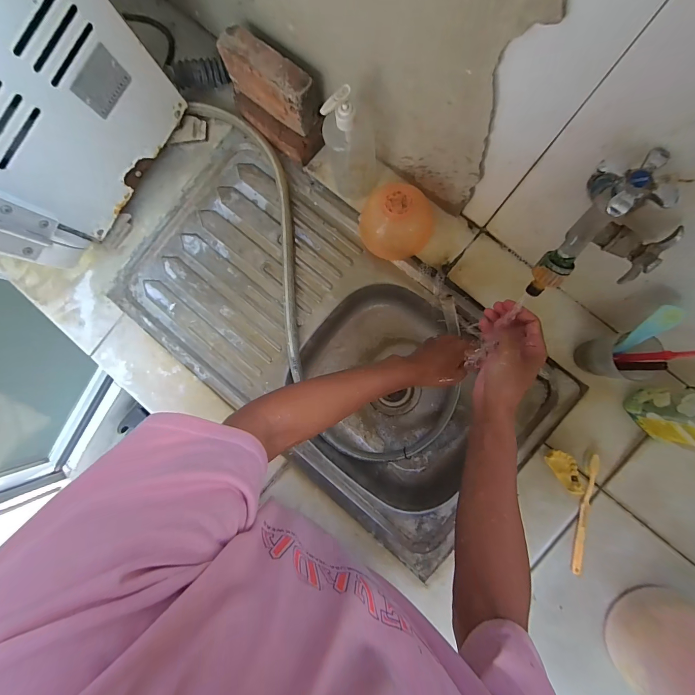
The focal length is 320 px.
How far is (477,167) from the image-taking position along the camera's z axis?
409 millimetres

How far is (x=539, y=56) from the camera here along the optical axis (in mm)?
282

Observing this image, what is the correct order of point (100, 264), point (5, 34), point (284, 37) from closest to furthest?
point (5, 34), point (284, 37), point (100, 264)

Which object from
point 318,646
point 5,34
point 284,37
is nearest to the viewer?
point 318,646

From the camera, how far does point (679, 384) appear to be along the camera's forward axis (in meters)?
0.491

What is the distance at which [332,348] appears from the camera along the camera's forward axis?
65.0 centimetres

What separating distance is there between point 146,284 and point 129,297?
0.038 metres

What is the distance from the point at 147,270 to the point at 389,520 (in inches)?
24.30

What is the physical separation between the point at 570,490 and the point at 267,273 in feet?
1.955

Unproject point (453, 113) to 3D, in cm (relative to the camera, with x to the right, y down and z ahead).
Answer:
(12.1, -26.7, 36.3)

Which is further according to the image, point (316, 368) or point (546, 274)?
point (316, 368)

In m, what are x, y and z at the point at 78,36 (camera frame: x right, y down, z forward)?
(-0.322, -0.372, 0.381)

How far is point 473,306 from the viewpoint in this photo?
1.715 ft

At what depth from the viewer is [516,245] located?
0.500 m

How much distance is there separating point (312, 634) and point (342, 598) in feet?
0.196

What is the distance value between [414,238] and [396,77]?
207 mm

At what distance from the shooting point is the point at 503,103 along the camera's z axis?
33.0 centimetres

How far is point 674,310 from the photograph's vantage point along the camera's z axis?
347mm

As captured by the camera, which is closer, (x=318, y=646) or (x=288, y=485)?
(x=318, y=646)

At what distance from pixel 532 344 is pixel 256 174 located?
53.2 cm

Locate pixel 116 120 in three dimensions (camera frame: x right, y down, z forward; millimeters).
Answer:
(-338, -332, 465)

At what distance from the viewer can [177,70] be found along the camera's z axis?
21.64 inches

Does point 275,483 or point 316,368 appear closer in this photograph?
point 275,483
